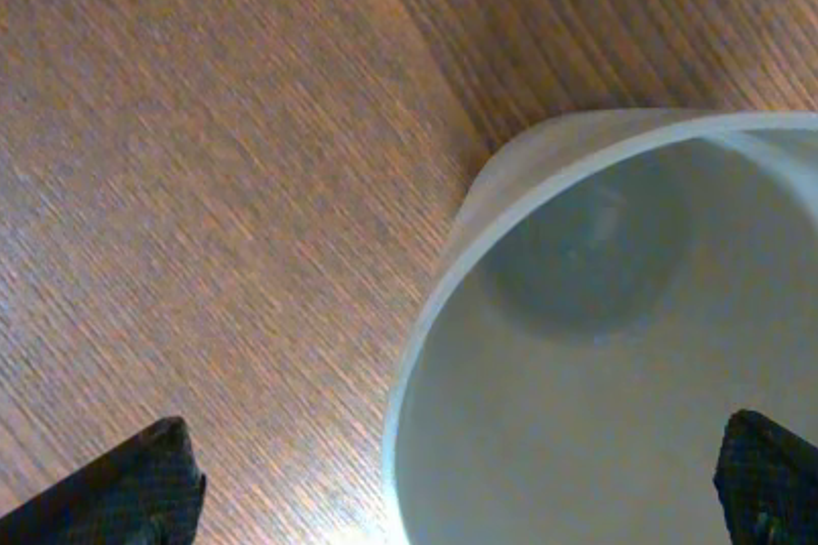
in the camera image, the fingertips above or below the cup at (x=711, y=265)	Below
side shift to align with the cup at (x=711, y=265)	Right 0.057 metres
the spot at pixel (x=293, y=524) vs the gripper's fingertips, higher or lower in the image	Lower
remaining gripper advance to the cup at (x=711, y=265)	0.060 metres
